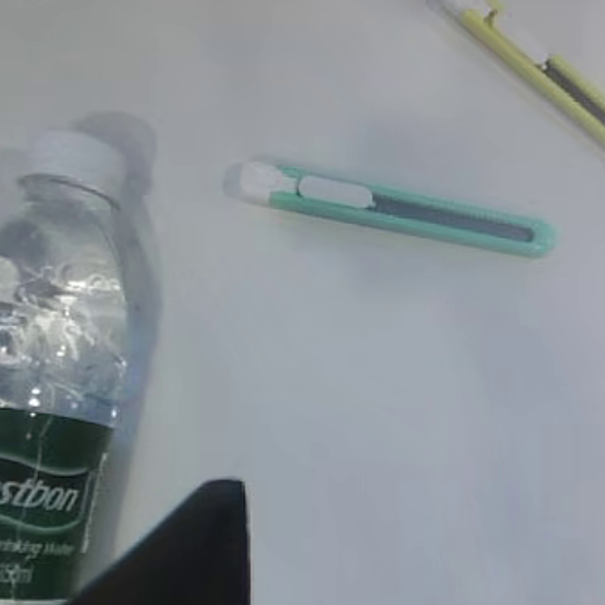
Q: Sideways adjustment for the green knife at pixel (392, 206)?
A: 1.8 centimetres to the left
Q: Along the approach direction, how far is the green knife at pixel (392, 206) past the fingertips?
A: 23.9 centimetres
